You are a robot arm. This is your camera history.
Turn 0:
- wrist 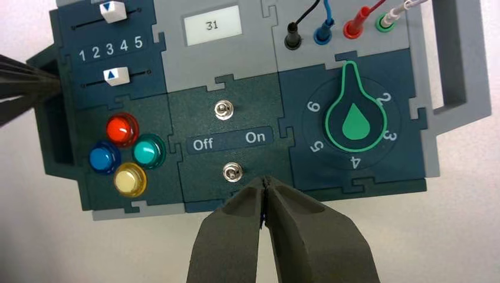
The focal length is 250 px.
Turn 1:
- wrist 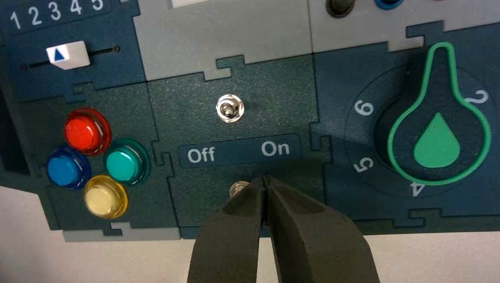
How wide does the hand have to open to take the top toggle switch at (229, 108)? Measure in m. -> About 0.017 m
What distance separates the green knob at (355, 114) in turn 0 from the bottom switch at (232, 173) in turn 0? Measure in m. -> About 0.107 m
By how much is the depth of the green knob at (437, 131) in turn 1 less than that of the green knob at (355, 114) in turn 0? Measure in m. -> 0.064 m
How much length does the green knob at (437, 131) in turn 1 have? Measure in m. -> About 0.054 m
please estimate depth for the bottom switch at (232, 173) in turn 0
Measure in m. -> About 0.214 m
